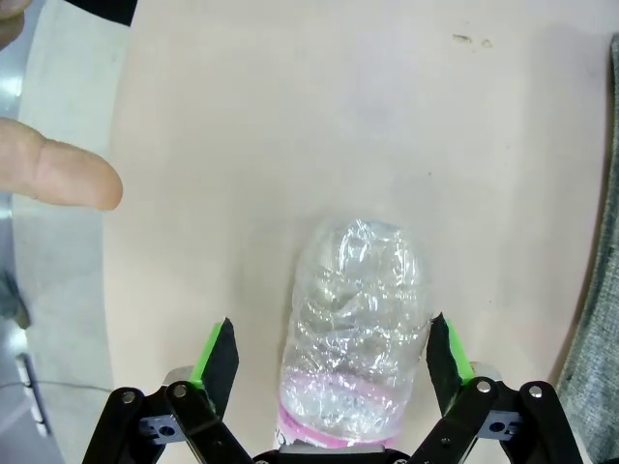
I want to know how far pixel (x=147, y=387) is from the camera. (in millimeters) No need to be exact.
180 millimeters
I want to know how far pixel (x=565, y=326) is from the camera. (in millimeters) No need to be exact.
170 millimeters
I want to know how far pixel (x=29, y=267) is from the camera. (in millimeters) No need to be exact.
1130 millimeters
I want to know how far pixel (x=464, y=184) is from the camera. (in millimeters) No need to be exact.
156 millimeters
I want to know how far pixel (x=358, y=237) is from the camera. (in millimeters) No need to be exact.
146 millimeters
